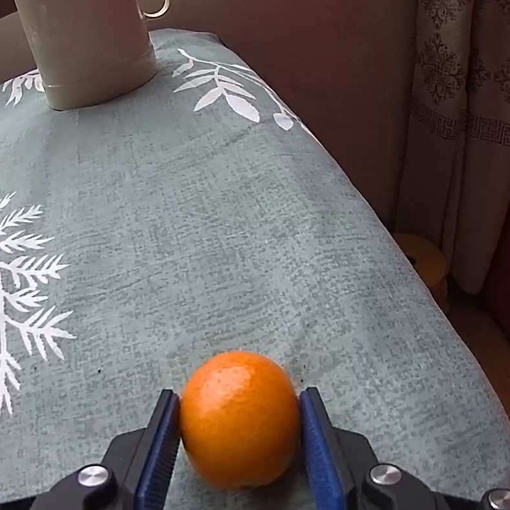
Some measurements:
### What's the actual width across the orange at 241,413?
about 0.033 m

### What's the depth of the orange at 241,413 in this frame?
about 0.101 m

